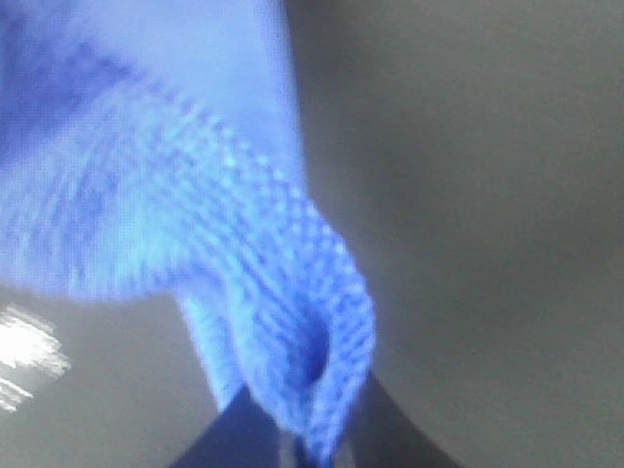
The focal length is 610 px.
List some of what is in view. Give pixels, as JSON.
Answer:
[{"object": "towel", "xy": [156, 180]}]

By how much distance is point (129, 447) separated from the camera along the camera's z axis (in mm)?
376

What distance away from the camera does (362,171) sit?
362 millimetres

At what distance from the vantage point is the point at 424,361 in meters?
0.371

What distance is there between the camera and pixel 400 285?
0.372 meters

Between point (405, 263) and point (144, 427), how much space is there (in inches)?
7.37

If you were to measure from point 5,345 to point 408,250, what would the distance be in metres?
0.266

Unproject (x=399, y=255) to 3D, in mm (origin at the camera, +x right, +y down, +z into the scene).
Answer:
(53, 13, 369)

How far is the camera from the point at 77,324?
15.71 inches

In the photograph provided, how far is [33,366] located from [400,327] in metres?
0.234

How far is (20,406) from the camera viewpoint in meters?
0.389

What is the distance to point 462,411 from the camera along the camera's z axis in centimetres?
36.3

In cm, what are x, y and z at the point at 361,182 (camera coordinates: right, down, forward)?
(3.0, -3.1, 36.3)

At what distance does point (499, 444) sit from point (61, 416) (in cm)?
26.4

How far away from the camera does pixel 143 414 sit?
1.247 feet
